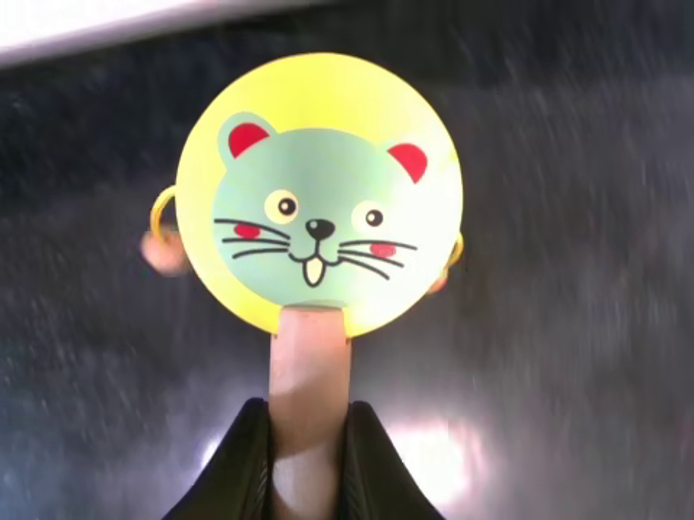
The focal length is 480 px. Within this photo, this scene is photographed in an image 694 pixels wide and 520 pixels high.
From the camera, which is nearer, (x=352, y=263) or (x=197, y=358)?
(x=352, y=263)

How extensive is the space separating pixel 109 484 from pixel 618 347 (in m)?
0.234

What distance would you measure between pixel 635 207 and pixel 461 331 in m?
0.100

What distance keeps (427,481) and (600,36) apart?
22.3cm

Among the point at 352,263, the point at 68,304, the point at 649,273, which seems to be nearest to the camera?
the point at 352,263

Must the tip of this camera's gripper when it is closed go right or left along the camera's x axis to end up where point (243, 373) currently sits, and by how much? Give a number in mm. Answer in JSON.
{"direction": "left", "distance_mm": 38}

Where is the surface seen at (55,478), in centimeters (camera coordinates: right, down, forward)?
(-12.7, 9.5, 19.4)

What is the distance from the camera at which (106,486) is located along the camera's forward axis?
19.6 cm

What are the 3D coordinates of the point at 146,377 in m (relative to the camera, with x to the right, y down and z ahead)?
(-0.089, 0.052, 0.202)

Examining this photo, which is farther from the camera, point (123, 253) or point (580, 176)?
point (580, 176)

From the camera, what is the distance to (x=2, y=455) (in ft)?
0.631

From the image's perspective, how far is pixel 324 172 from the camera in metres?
0.098

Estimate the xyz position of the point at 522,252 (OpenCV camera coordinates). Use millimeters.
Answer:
(79, -4, 223)

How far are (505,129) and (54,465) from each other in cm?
25.3

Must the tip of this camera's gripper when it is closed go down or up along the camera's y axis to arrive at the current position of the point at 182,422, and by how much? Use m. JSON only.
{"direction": "down", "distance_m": 0.040}

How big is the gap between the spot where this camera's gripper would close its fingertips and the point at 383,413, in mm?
120

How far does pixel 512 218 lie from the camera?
0.224m

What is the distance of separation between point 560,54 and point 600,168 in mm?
58

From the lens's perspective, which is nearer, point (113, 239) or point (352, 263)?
point (352, 263)

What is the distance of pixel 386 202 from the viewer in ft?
0.321

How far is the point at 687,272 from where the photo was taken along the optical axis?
9.03 inches

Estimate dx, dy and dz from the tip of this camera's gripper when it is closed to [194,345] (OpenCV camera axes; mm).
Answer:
(-60, 7, 106)

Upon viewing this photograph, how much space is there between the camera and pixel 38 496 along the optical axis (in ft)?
0.630

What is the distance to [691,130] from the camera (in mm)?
236

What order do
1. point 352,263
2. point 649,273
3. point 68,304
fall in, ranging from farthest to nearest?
point 649,273, point 68,304, point 352,263

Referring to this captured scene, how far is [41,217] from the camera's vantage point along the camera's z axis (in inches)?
8.01

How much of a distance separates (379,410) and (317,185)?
140 mm
